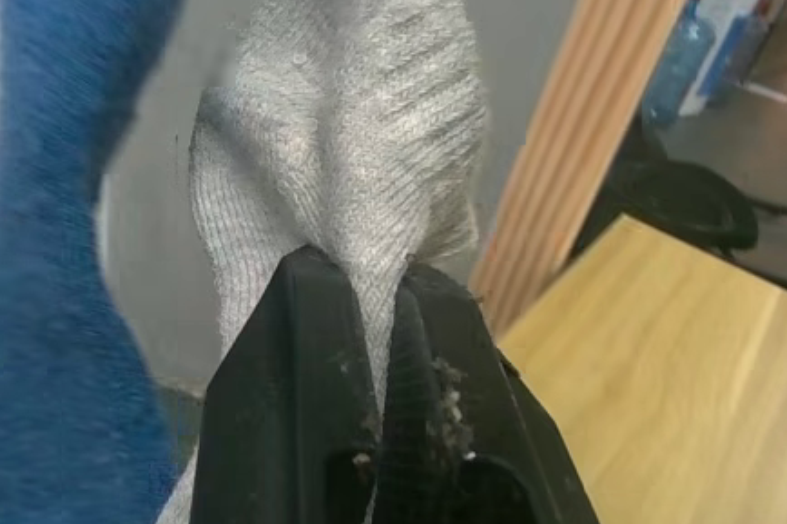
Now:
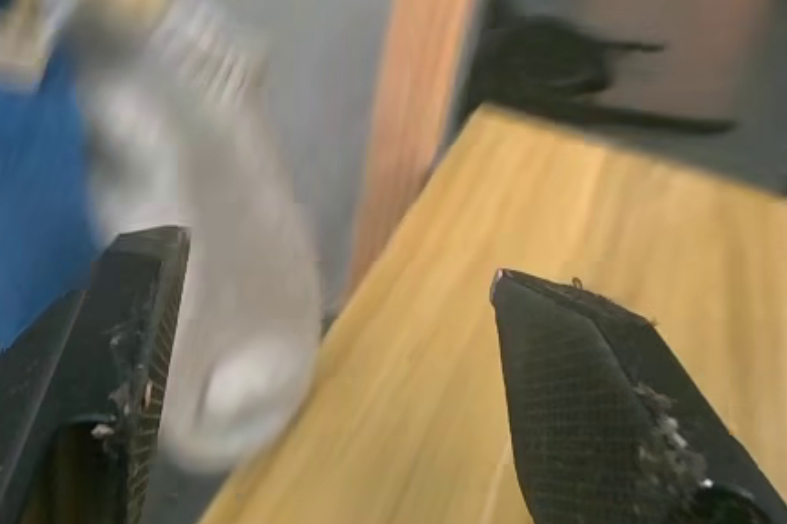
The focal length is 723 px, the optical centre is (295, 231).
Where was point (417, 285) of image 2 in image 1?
hidden
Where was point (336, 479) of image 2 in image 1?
out of view
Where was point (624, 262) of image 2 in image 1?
out of view
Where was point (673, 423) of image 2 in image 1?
on the gripper
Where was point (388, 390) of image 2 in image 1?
out of view
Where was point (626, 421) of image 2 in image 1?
on the gripper
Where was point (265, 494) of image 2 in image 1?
out of view
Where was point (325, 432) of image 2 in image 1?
out of view
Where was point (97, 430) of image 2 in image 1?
on the gripper
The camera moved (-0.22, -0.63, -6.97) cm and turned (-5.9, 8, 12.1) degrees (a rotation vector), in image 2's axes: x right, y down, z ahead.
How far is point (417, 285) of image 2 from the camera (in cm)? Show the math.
Match in image 1: hidden, so can't triangulate
Depth by eye ≈ 43.2 cm
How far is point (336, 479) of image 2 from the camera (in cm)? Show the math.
Match in image 1: out of view, so can't triangulate
Depth by eye ≈ 33.6 cm
